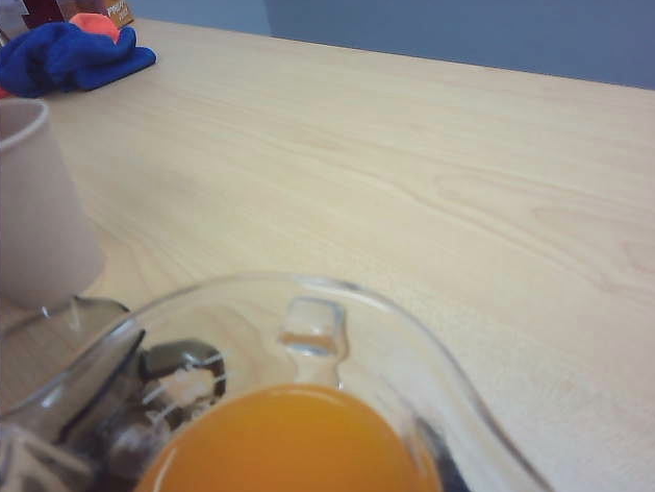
Q1. Tell me how far into the scene the spot at pixel x=204, y=56 sits, measured from the camera. No need to be exact.
A1. 60 centimeters

Q2. Hey, which is nearer the camera, the spot at pixel x=5, y=241 or the spot at pixel x=612, y=88?
A2. the spot at pixel x=5, y=241

Q3. Say the depth of the spot at pixel x=42, y=151. No need to be exact.
A3. 23 centimeters

Q4. Is the gap between the camera and the spot at pixel x=370, y=343 smaller than 12 centimeters? (Y/N)
A4. N

Q5. The spot at pixel x=125, y=234 closer than the spot at pixel x=14, y=127? (Y/N)
A5. N

Q6. Please give distance of the spot at pixel x=14, y=127 from the spot at pixel x=42, y=151. No need to be exact.
A6. 4 centimeters

